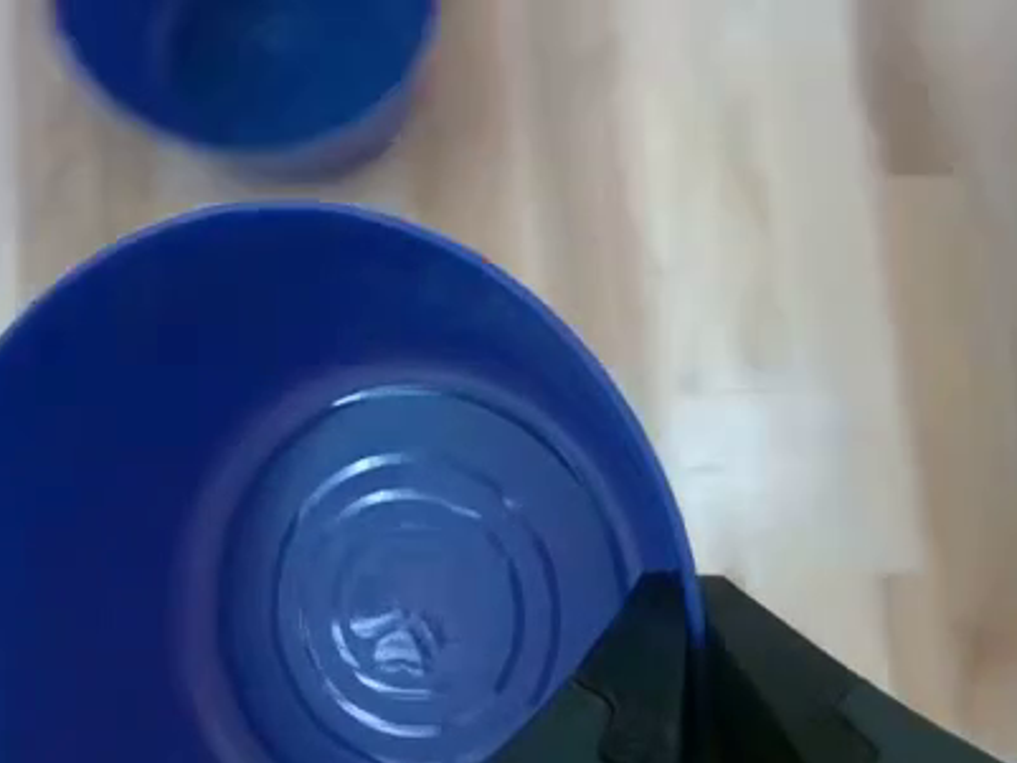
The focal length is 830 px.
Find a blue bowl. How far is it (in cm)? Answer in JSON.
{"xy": [275, 79], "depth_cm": 29.6}
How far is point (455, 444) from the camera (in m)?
0.14
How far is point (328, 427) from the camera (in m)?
0.15
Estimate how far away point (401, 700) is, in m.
0.14
